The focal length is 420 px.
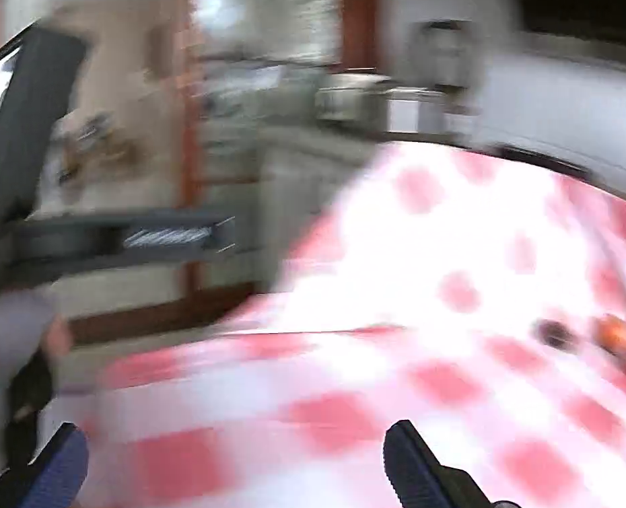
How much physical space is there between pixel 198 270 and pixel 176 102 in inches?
27.45

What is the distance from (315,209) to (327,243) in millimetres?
860

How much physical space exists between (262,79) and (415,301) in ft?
4.645

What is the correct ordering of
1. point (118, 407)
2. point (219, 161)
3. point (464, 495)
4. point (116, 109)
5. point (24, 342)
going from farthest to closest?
point (219, 161) → point (116, 109) → point (118, 407) → point (24, 342) → point (464, 495)

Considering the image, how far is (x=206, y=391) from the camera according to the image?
29.9cm

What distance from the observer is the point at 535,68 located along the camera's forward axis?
1.046 m

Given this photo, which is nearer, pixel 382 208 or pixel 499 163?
pixel 382 208

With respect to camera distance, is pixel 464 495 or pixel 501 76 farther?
pixel 501 76

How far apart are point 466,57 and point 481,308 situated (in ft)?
3.433

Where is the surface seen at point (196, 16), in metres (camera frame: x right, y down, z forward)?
(-0.381, -0.903, 1.329)

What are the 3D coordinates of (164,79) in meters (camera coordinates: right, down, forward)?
(-0.524, -0.678, 1.408)

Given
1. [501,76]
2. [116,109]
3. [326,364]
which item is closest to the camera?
[326,364]

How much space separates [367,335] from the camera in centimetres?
38.3

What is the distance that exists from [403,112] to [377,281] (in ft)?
2.813

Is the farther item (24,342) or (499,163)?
(499,163)

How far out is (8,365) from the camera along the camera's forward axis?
97mm

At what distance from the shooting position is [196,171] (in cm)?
153.8

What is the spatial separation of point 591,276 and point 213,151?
1.400 m

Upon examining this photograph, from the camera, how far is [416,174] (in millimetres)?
396

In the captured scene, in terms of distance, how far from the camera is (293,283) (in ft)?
1.221

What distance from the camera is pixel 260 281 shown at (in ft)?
5.713

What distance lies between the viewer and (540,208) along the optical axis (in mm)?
471

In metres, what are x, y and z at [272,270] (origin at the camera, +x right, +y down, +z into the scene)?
(-0.154, 0.065, 1.604)
